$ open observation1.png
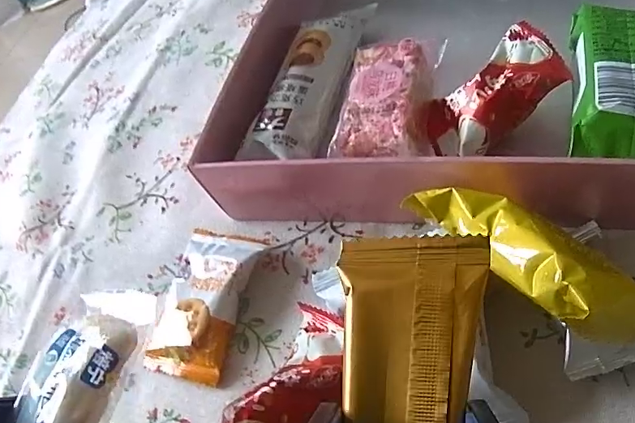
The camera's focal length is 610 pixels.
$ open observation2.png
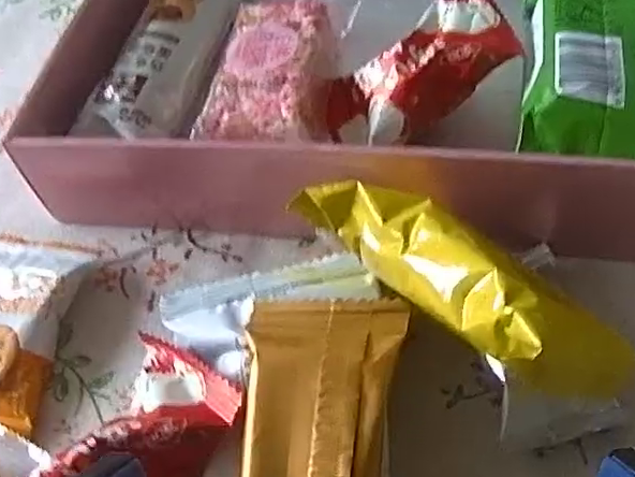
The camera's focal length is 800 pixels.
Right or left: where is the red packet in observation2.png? left
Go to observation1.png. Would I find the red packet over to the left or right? right
